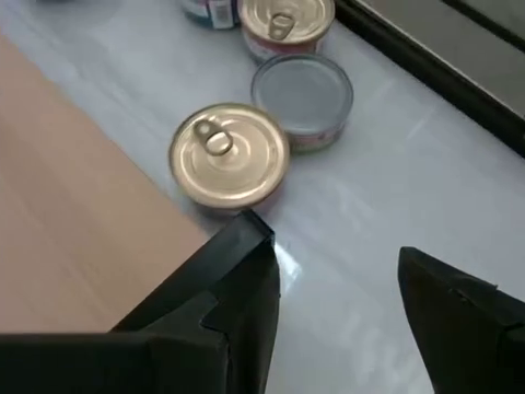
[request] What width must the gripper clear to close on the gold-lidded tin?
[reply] 8.2 centimeters
